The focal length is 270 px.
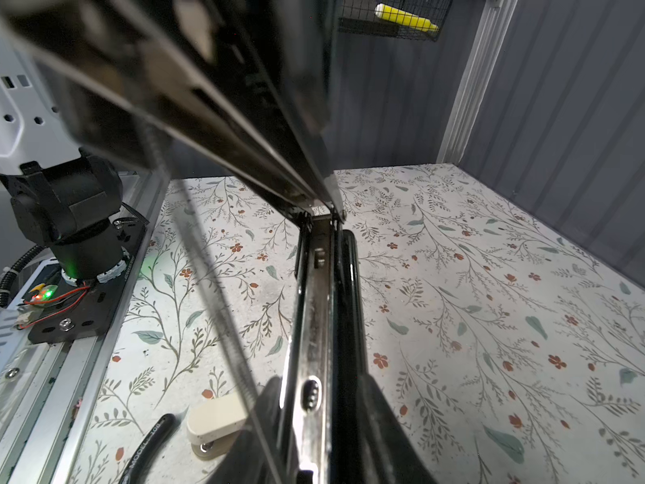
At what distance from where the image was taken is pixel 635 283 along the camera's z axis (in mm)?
451

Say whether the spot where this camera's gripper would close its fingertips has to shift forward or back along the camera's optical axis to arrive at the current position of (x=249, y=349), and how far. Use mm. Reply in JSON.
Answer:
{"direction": "forward", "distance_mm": 199}

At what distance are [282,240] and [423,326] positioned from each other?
23.7 cm

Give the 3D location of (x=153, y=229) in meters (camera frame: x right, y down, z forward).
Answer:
(-0.275, -0.020, 0.442)

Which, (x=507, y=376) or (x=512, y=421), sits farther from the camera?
(x=507, y=376)

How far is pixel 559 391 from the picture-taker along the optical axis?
0.28 m

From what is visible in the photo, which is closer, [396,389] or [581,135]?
[396,389]

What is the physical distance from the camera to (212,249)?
415mm

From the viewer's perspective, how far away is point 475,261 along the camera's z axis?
43.0 centimetres

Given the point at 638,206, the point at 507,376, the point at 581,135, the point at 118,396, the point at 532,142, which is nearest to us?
the point at 118,396

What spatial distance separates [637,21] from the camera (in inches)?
16.08

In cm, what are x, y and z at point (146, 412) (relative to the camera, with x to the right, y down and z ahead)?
(-15.6, 14.1, 24.4)

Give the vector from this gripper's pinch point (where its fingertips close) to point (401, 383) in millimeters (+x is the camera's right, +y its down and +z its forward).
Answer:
(81, 85, 182)

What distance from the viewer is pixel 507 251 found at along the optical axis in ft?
1.50

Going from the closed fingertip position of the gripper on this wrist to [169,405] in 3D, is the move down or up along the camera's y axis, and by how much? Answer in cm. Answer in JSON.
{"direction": "down", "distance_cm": 9.0}

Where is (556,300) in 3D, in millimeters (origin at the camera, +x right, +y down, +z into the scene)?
(326, 75, 379)

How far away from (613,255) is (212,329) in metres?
0.66

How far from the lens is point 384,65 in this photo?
1.988 ft

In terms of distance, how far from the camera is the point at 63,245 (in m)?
0.30

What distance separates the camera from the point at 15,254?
37.5 cm

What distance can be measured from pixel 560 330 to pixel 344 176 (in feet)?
1.52

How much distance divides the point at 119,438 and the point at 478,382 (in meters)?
0.34

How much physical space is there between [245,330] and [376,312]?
0.16m

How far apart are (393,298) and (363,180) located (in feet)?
1.12

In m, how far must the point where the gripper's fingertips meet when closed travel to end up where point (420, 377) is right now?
0.23

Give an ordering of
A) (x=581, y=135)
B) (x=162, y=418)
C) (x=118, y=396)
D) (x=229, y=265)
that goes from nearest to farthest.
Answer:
(x=162, y=418)
(x=118, y=396)
(x=229, y=265)
(x=581, y=135)
